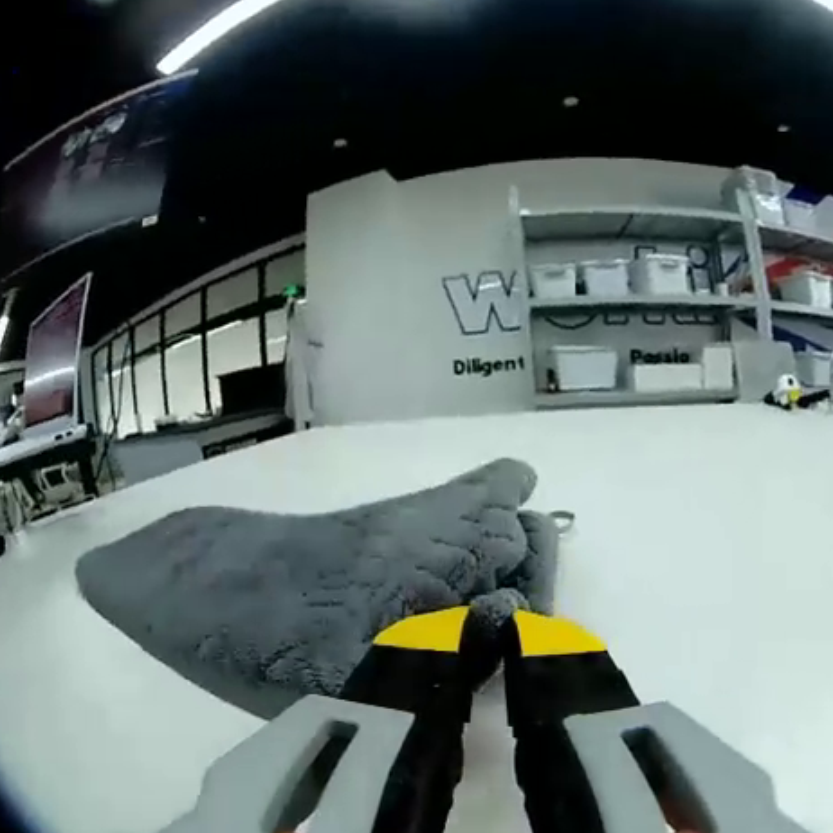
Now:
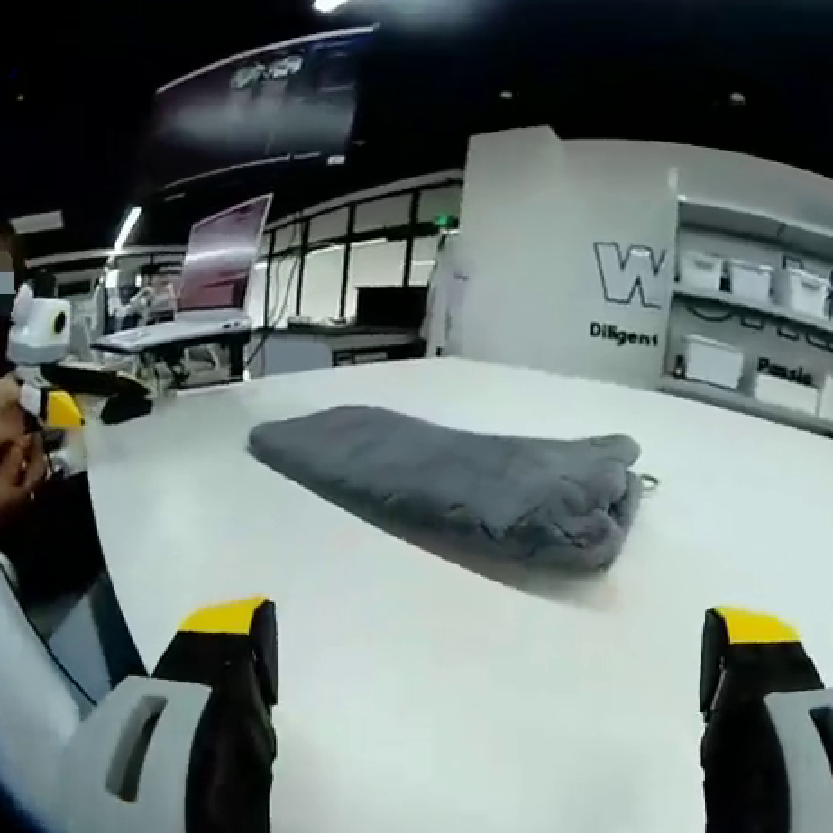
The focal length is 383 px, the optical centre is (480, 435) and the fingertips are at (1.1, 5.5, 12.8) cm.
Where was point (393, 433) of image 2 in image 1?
[221, 538]
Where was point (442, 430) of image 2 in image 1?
[278, 519]
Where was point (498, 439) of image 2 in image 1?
[356, 511]
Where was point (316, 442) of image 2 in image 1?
[138, 568]
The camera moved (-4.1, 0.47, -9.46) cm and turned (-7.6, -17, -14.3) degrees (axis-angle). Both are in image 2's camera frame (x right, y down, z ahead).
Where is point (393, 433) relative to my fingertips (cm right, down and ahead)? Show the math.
Match in image 1: (221, 538)
Lens distortion: too large to triangulate
Depth by eye ~ 36.7 cm
Right of the camera ~ -8.5 cm
Down from the camera ~ -0.2 cm
From the fingertips = (right, down, depth) - fingertips = (-8.5, -0.2, 36.7) - (1.1, 5.5, 12.8) = (-9.6, -5.7, 23.9) cm
Would the fingertips close on that exact spot? no
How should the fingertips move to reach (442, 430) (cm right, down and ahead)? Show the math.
Match in image 1: (278, 519)
Lens distortion: too large to triangulate
Depth by eye ~ 38.0 cm
Right of the camera = (x - centre x) * depth / focal length = (442 - 480) * 38.0 / 383 = -3.8 cm
Down from the camera = (y - centre y) * depth / focal length = (430 - 435) * 38.0 / 383 = -0.5 cm
From the fingertips = (right, down, depth) - fingertips = (-3.8, -0.5, 38.0) - (1.1, 5.5, 12.8) = (-4.9, -6.0, 25.2) cm
Would the fingertips close on that exact spot? no
